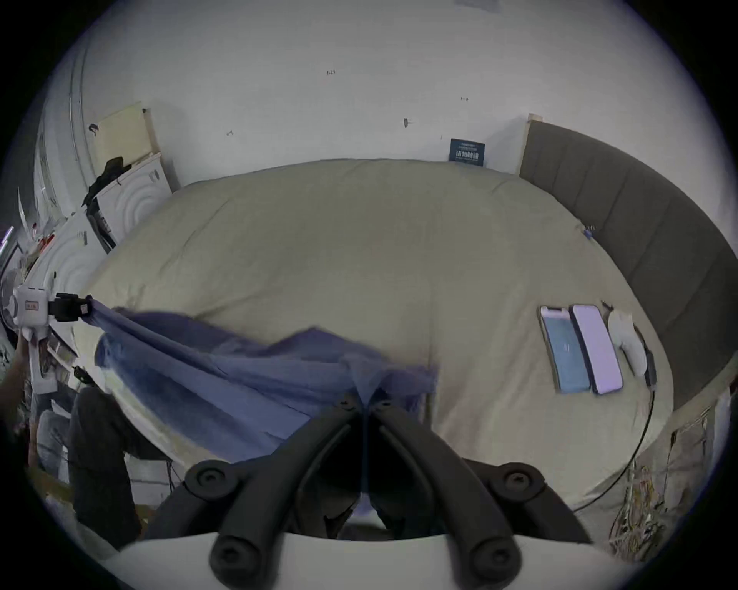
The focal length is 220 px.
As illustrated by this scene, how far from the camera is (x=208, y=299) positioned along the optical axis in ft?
1.000

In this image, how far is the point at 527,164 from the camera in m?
0.695

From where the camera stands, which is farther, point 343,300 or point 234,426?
point 343,300

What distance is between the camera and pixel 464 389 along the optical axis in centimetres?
21.2

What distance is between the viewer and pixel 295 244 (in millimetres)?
391

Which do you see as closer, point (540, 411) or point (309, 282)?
point (540, 411)

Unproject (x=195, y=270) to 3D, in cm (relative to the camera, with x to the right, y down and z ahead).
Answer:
(-36.2, -5.2, 36.1)

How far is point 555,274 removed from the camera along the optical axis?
31.5cm

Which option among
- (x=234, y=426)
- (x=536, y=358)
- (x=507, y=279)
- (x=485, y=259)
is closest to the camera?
(x=234, y=426)

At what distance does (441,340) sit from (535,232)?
0.390 m

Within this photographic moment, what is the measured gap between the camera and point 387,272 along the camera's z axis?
0.333 m

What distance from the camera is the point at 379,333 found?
0.262 m

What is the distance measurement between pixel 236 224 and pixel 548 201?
3.085ft

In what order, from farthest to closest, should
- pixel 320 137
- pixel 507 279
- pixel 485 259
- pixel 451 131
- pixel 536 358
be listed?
1. pixel 320 137
2. pixel 451 131
3. pixel 485 259
4. pixel 507 279
5. pixel 536 358

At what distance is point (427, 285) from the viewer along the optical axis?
12.33 inches

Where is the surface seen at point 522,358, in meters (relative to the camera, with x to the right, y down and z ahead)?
(0.197, 0.081, 0.229)

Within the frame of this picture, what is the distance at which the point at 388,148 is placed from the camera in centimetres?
91.8

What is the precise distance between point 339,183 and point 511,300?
59.3cm

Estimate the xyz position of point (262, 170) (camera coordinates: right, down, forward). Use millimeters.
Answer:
(-557, -658, 938)

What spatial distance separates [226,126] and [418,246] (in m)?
1.344

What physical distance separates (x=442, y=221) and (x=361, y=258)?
0.214m

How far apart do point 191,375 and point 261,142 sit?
1.245 meters
